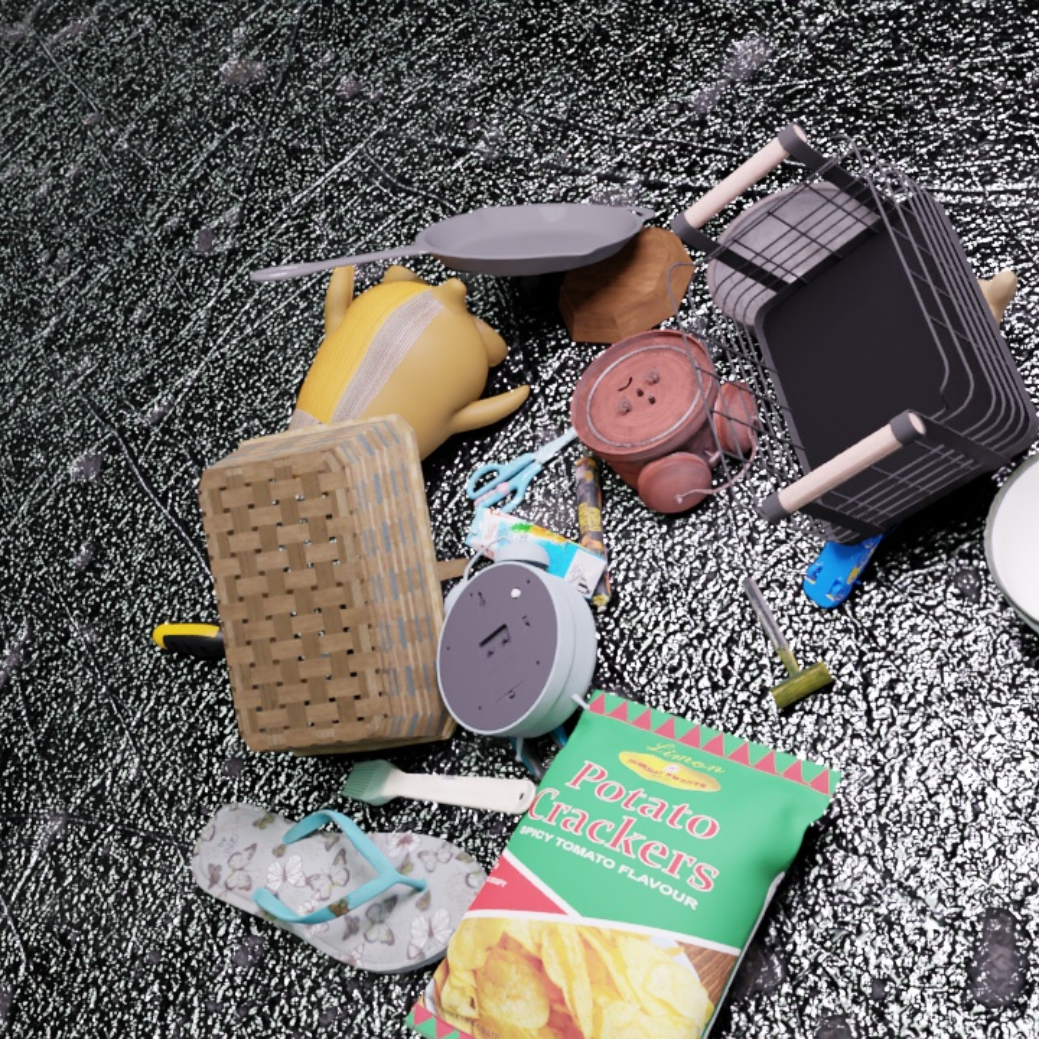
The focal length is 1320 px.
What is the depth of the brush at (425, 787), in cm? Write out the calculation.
Opposite edges: (346, 781), (536, 793)
Actual size parallel to the image plane ≈ 13.4 cm
Size in pixels = √((536 − 346)² + (793 − 781)²) = 190 px
Depth = focal length × actual size / size in pixels = 1320 × 13.4 / 190 = 93.1 cm
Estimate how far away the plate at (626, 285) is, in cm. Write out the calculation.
Opposite edges: (567, 327), (691, 256)
Actual size parallel to the image plane ≈ 12.6 cm
Size in pixels = √((691 − 567)² + (327 − 256)²) = 143 px
Depth = focal length × actual size / size in pixels = 1320 × 12.6 / 143 = 116.3 cm
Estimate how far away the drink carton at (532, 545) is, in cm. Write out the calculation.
Opposite edges: (470, 525), (601, 578)
Actual size parallel to the image plane ≈ 10.9 cm
Size in pixels = √((601 − 470)² + (578 − 525)²) = 141 px
Depth = focal length × actual size / size in pixels = 1320 × 10.9 / 141 = 102.0 cm
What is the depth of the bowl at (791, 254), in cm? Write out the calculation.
Opposite edges: (715, 303), (848, 194)
Actual size parallel to the image plane ≈ 13.6 cm
Size in pixels = √((848 − 715)² + (303 − 194)²) = 172 px
Depth = focal length × actual size / size in pixels = 1320 × 13.6 / 172 = 104.4 cm
